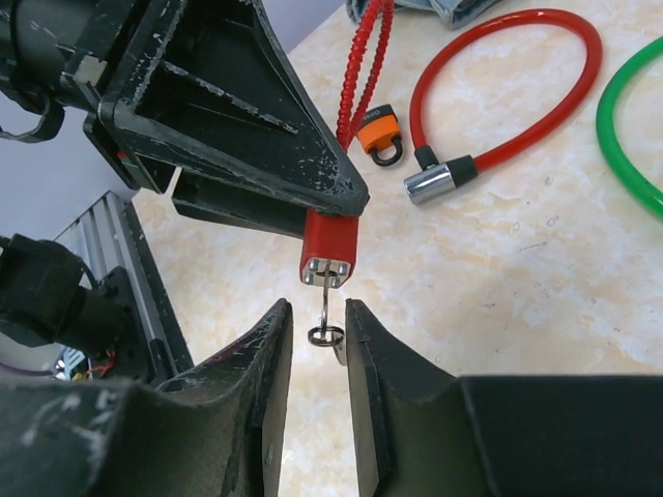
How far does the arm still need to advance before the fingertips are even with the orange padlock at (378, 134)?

0.275 m.

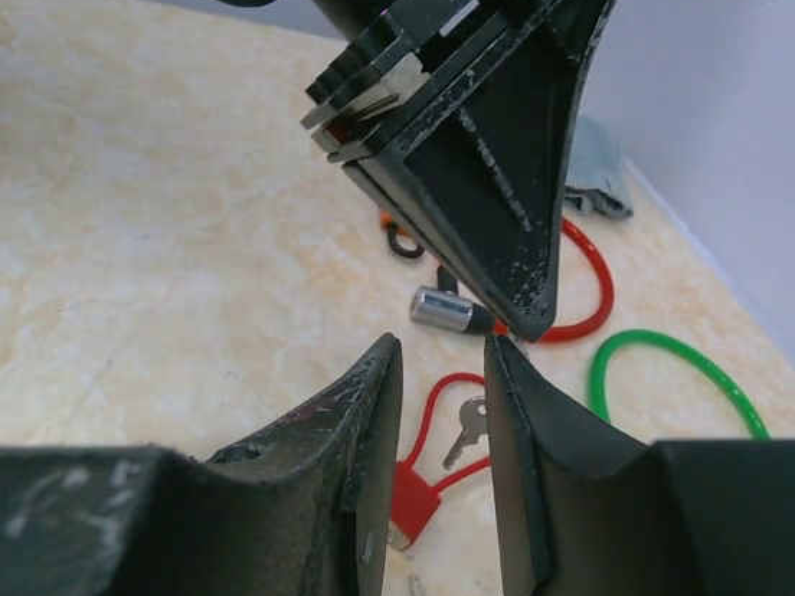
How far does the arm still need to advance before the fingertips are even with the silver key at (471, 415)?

0.087 m.

